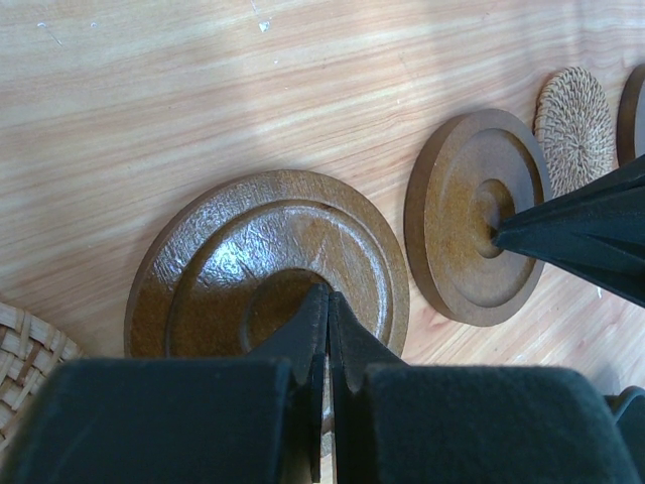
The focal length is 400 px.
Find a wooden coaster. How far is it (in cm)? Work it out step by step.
Position in the image: (480, 170)
Edges: (465, 322), (486, 110)
Size in pixels = sqrt((486 - 465)**2 + (322 - 110)**2) = 213 px
Actual size ~ 10.3 cm
Depth = focal length * actual size / size in pixels = 400 * 10.3 / 213 = 19.3 cm
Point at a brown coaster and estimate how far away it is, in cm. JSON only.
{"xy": [289, 231], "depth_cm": 13.7}
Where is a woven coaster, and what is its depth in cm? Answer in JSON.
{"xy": [574, 126], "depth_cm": 24.7}
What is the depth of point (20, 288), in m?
0.10
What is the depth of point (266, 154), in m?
0.14
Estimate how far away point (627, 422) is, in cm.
32.4
